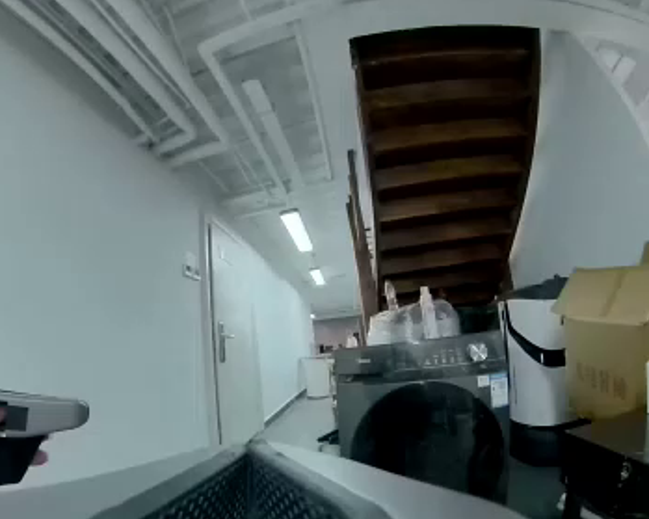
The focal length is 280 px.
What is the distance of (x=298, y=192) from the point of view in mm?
3026

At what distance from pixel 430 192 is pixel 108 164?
218.3 centimetres

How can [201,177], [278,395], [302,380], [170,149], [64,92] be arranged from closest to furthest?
[64,92], [170,149], [201,177], [278,395], [302,380]

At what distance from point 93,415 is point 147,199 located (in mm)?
1272

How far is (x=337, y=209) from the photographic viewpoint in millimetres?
3445

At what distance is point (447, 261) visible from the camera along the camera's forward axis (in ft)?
8.310

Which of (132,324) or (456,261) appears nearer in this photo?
(132,324)

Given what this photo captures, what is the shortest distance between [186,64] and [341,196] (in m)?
2.052

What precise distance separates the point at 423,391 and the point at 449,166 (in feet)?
5.577

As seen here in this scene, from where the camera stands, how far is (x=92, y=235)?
103.1 cm

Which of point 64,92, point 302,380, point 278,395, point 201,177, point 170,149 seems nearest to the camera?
point 64,92

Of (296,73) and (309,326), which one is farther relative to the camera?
(309,326)

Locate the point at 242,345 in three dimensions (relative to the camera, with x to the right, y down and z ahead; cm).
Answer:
(-75.3, 80.3, 247.2)

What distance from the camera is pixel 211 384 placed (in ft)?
5.828

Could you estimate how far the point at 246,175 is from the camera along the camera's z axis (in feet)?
7.943

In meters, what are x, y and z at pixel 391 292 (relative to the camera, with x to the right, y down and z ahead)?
(0.486, 0.233, 2.057)

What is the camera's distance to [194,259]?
6.318 feet

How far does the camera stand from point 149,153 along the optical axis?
1.600m

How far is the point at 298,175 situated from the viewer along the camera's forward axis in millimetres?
2423

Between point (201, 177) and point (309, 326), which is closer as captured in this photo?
point (201, 177)

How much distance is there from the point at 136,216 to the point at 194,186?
0.822 metres

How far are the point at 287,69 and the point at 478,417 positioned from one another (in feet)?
6.773

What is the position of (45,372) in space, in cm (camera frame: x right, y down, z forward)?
(-99.3, 38.6, 63.8)
